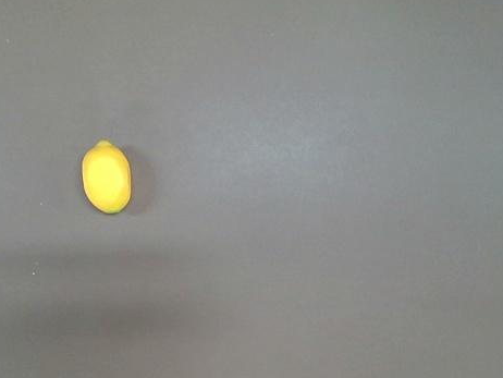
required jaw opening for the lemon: 5.7 cm
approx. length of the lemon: 8.9 cm
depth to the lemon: 51.1 cm
